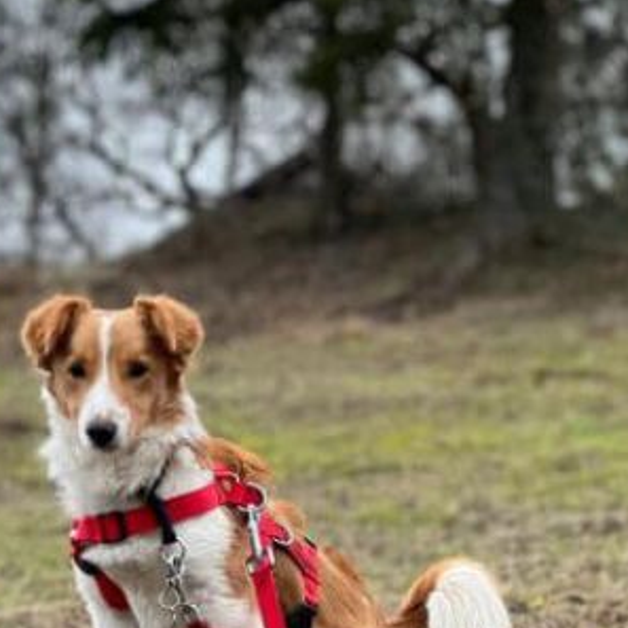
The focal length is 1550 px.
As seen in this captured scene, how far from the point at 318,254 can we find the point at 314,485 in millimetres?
12879

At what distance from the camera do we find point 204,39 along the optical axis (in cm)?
2578

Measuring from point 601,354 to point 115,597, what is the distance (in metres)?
14.5

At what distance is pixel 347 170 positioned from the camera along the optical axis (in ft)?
88.7

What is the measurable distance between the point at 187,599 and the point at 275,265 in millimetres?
21705

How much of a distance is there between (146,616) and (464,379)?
13.6m

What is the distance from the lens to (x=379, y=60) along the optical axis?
2336 cm

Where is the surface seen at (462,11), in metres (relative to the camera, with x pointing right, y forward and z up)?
(2.13, 22.90, 4.33)

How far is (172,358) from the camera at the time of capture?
4.74m

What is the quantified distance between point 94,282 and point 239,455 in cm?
2237

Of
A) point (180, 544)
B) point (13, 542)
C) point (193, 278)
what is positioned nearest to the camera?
point (180, 544)

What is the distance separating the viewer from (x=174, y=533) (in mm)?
4448

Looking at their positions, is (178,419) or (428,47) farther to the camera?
(428,47)

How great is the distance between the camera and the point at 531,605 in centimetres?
768

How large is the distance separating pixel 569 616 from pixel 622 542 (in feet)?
8.18

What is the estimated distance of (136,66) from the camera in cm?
2666

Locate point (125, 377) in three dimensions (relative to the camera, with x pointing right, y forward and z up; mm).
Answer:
(-560, 4610, -189)

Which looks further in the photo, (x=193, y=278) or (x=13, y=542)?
(x=193, y=278)

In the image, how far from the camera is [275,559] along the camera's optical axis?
15.5 ft

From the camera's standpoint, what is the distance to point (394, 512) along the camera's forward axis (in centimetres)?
1163

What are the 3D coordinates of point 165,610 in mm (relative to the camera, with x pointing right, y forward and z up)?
(-434, 4486, -866)

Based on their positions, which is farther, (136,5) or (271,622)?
(136,5)

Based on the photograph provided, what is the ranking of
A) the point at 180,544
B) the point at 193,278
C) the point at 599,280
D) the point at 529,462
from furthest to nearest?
the point at 193,278 → the point at 599,280 → the point at 529,462 → the point at 180,544
